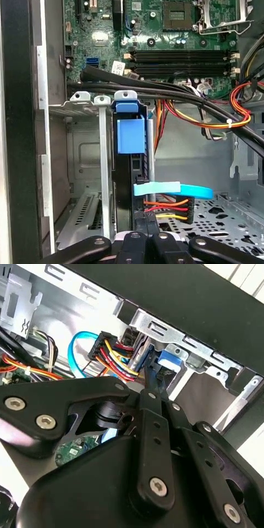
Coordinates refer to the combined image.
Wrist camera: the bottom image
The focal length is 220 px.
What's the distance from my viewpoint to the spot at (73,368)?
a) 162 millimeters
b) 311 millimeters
a)
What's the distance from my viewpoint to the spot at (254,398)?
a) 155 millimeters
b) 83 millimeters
a)
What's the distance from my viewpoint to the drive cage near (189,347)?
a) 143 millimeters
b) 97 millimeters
a)
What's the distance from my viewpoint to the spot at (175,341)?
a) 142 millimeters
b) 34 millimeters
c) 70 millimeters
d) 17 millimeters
a)
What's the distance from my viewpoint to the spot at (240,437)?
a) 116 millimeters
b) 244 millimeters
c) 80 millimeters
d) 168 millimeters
d)
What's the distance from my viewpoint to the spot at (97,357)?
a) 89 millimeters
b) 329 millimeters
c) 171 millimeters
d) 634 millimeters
c)
